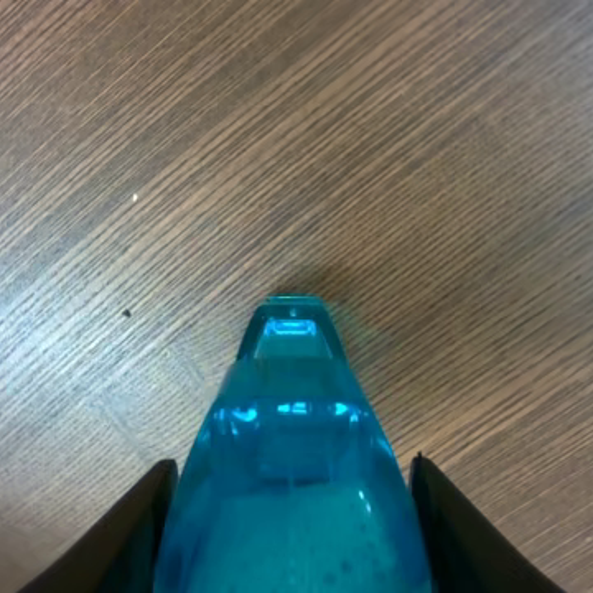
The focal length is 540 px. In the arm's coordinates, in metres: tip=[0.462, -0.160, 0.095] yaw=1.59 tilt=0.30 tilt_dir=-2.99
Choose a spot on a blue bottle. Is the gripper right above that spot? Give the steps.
Blue bottle: at (290, 516)
Spot straight below the gripper: (291, 486)
Offset right in the image ≈ 0.000 m
Offset up in the image ≈ 0.007 m, after correcting for the viewing angle (in raw pixels, the point is below the landing spot)
Image right, in the arm's axes = (cos(yaw), sin(yaw)) = (cos(1.59), sin(1.59)) = (-0.019, 1.000)
Image up, in the arm's axes = (-sin(yaw), cos(yaw)) = (-1.000, -0.019)
Move = offset right × image right + offset up × image up = 0.000 × (-0.019, 1.000) + 0.007 × (-1.000, -0.019) = (-0.007, 0.000) m
Target = tip + move = (0.462, -0.160) + (-0.007, 0.000) = (0.455, -0.160) m
Distance to move = √((-0.007)² + 0.000²) = 0.007 m
Lined up (within 0.02 m)? 0.007 < 0.02, so yes
